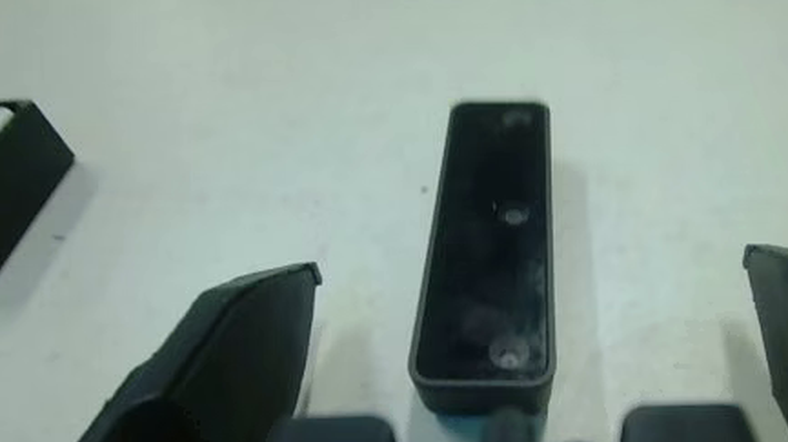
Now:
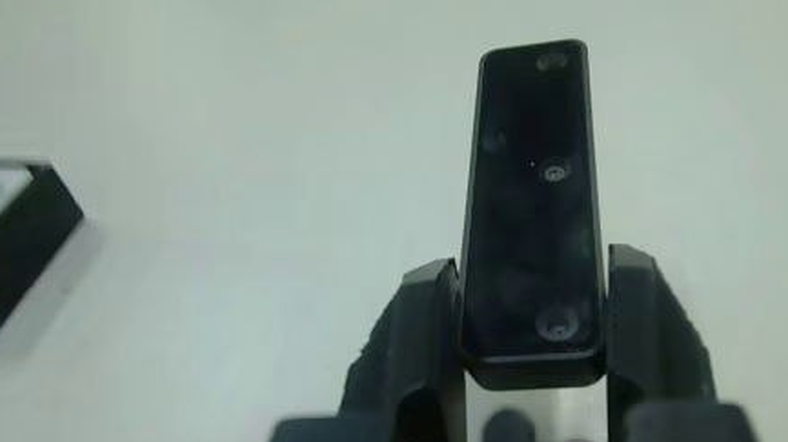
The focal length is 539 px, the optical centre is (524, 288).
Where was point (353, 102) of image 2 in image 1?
[354, 27]
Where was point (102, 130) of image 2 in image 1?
[90, 68]
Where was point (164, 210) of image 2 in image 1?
[158, 149]
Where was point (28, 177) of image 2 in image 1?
[9, 116]
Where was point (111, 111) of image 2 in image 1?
[98, 48]
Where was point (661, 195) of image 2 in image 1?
[697, 115]
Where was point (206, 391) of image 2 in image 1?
hidden
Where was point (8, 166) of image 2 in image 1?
out of view
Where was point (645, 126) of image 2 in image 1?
[676, 40]
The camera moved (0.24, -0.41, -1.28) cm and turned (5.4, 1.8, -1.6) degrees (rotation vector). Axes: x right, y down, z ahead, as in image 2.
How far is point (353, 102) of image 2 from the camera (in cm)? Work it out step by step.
Match in image 1: (354, 27)
Lens distortion: small
Corrected for the turn = (354, 27) rotated by (-5.4, -1.8, 1.6) degrees = (349, 80)
Disparity in y = 80 − 102 = -22 px
Pixels from centre = 80 − 288 = -208 px
Depth = (focal length × move down − pixels from centre × move ahead) / disparity = (539 × (-0.41) − (-208) × (-1.28)) / (-22) = (-220.99 − 266.24) / (-22) = -487.23 / (-22) = 22.1 cm
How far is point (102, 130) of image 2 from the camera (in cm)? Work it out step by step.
Match in image 1: (90, 68)
Lens distortion: small
Corrected for the turn = (90, 68) rotated by (-5.4, -1.8, 1.6) degrees = (83, 108)
Disparity in y = 108 − 130 = -22 px
Pixels from centre = 108 − 288 = -180 px
Depth = (focal length × move down − pixels from centre × move ahead) / disparity = (539 × (-0.41) − (-180) × (-1.28)) / (-22) = (-220.99 − 230.4) / (-22) = -451.39 / (-22) = 20.5 cm
